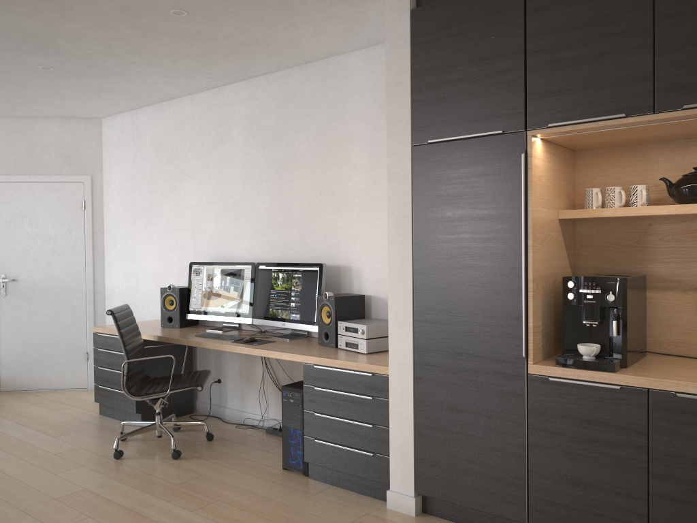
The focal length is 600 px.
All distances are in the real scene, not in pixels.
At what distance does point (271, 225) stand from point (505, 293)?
2246mm

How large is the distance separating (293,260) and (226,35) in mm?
1593

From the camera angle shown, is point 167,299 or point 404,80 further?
point 167,299

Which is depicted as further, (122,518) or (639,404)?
(122,518)

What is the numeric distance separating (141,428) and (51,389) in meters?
2.39

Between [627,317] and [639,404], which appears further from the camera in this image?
[627,317]

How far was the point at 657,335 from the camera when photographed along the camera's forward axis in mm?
2929

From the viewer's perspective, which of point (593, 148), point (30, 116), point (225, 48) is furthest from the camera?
point (30, 116)

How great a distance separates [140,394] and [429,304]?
7.01 feet

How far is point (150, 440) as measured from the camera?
4.40m

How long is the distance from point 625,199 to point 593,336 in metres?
0.77

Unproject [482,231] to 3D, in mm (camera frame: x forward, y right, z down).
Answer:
(2845, 634, -143)

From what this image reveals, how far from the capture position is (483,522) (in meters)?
2.93

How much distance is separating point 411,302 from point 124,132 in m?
3.91

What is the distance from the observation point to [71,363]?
6012mm

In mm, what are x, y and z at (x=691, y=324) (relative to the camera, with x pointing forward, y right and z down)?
(2837, 1614, 296)

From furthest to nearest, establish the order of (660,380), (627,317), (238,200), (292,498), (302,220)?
(238,200)
(302,220)
(292,498)
(627,317)
(660,380)

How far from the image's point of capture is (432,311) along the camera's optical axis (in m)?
3.02

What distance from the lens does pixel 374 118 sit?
3.95m

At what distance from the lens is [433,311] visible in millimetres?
3021

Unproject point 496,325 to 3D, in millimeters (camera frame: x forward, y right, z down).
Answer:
(2813, 690, 300)

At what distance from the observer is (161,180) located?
5407 mm

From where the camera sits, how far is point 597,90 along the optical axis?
2511mm
